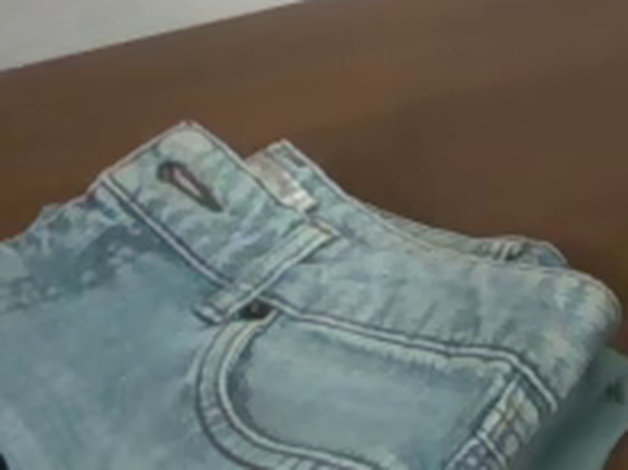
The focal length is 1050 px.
<question>Between the spot at column 91, row 397 and the spot at column 181, row 172, how far is it in centimeters?</question>
<answer>The vector from the spot at column 181, row 172 to the spot at column 91, row 397 has a length of 9.5 centimeters.</answer>
<question>Between the spot at column 475, row 226 and the spot at column 143, row 127, how far is it in centimeters?</question>
<answer>The vector from the spot at column 143, row 127 to the spot at column 475, row 226 has a length of 21.7 centimeters.</answer>
<question>Between the spot at column 529, row 246 and the spot at column 159, row 265, how far is it in centimeters?</question>
<answer>The vector from the spot at column 159, row 265 to the spot at column 529, row 246 has a length of 12.5 centimeters.</answer>
<question>What's the distance to the spot at column 91, row 397 from the camera position in centimeters?</question>
<answer>In this image, the depth of the spot at column 91, row 397 is roughly 33.0 centimeters.</answer>
<question>Work out which of the spot at column 143, row 127 and the spot at column 181, row 172 is closer to the camera.</question>
<answer>Measured from the camera, the closer of the spot at column 143, row 127 and the spot at column 181, row 172 is the spot at column 181, row 172.</answer>
<question>farther from camera: the spot at column 529, row 246 or the spot at column 529, row 20?</question>
<answer>Comparing how far the spot at column 529, row 246 and the spot at column 529, row 20 are from the camera, the farther is the spot at column 529, row 20.</answer>
<question>Tell me if the spot at column 159, row 265 is nearer to the camera than 90 centimeters.</question>
<answer>Yes.</answer>
<question>How much distance separates the camera from the spot at column 475, row 226 in centimeters?</question>
<answer>From where the picture was taken, the spot at column 475, row 226 is about 41.2 centimeters away.</answer>
